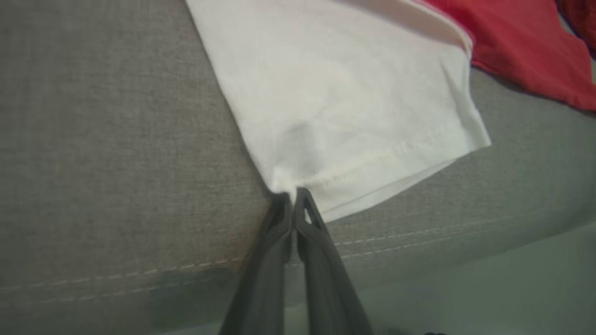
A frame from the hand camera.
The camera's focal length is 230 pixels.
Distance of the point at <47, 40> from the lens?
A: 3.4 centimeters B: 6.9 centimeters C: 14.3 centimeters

B

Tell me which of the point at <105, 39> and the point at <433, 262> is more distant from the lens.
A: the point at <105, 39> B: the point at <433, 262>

B

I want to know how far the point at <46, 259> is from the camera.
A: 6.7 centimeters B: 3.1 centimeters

A

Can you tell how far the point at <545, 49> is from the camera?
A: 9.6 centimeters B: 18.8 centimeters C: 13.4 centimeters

B

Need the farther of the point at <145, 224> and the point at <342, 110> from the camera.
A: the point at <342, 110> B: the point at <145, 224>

A

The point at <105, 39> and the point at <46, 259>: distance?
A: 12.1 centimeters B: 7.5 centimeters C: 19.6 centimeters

B

